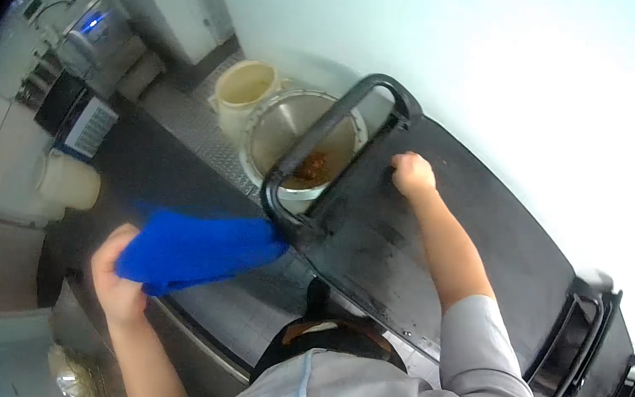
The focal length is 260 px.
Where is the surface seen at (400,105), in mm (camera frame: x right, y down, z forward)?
(206, -242, 606)

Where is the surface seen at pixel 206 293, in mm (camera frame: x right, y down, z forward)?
(-625, 514, 1272)

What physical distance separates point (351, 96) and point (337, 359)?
0.506m

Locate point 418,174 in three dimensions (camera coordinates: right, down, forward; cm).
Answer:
(19.6, -4.9, 47.7)

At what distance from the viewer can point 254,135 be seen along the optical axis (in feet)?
2.597

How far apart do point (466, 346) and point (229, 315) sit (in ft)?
4.439

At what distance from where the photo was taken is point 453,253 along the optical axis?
0.351m

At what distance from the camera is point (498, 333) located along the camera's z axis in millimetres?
222

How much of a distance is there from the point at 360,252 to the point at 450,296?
0.844ft

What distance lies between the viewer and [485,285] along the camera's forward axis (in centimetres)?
30.7

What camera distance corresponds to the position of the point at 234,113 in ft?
2.925

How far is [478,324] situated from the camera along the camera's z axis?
0.242 meters

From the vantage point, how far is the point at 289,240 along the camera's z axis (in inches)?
22.34

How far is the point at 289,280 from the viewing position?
4.375ft

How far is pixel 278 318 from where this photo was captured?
131.9 centimetres

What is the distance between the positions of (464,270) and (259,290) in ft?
3.739
